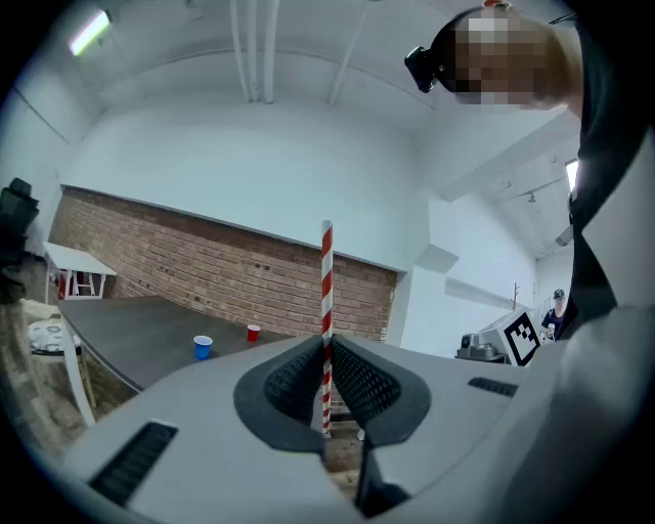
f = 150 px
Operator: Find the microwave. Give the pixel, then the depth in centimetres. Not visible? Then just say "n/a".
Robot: n/a
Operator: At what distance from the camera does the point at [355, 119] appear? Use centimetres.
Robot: about 137.7cm
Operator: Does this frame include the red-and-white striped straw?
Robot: yes
